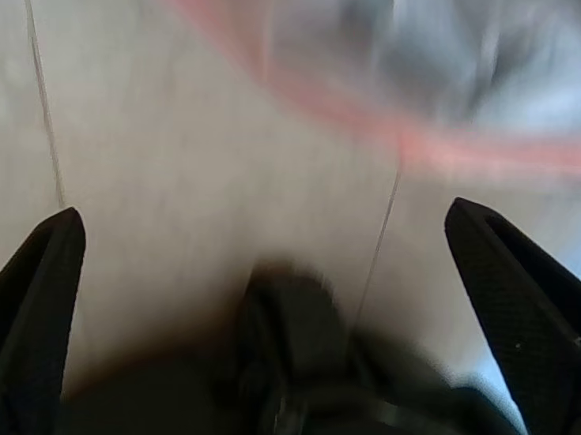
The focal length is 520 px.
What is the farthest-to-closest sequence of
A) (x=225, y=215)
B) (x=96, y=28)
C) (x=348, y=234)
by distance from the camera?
(x=348, y=234) → (x=225, y=215) → (x=96, y=28)

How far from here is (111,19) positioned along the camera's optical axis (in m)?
0.341

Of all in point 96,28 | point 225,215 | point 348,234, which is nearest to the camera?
point 96,28

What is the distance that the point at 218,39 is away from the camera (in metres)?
0.377

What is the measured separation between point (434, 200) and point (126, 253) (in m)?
0.317

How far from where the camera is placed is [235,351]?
49.6 cm

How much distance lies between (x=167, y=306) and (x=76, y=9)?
292mm

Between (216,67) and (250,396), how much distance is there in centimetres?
24.2

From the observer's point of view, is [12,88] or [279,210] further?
[279,210]

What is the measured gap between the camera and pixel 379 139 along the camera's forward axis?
485mm

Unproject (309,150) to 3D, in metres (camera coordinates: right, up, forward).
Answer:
(0.015, 0.059, 0.464)

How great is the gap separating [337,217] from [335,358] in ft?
0.499

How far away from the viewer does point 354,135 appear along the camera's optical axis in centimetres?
47.2

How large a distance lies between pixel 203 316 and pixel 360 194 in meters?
0.205

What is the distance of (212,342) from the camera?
561mm

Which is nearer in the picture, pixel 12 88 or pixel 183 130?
pixel 12 88

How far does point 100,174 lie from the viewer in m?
0.403

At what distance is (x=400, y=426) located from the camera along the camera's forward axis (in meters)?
0.353

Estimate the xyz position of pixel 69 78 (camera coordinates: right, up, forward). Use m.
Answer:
(-0.158, 0.099, 0.353)

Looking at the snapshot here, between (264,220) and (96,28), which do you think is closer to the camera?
(96,28)

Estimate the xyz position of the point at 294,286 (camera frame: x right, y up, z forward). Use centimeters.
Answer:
(0.2, -6.3, 46.7)

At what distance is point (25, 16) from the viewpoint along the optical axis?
1.057 ft

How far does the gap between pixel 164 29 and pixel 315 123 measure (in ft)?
0.498
